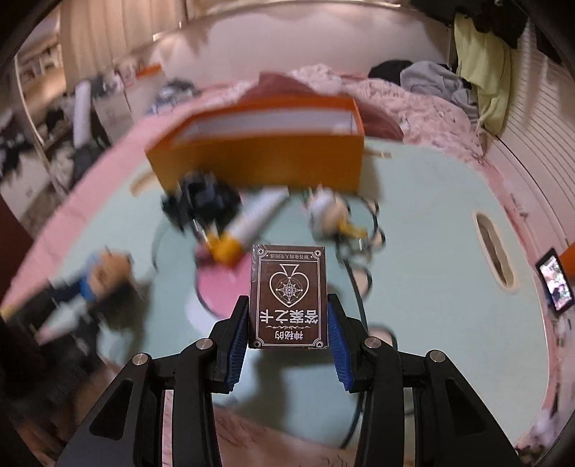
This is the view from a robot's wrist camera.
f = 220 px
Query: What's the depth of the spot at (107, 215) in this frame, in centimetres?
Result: 24.7 cm
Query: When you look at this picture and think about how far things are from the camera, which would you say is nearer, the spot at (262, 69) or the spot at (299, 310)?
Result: the spot at (299, 310)
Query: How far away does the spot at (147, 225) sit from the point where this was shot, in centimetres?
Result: 21.6 cm
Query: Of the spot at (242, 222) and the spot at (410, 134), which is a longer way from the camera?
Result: the spot at (410, 134)
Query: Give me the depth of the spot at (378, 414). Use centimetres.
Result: 4.2 cm
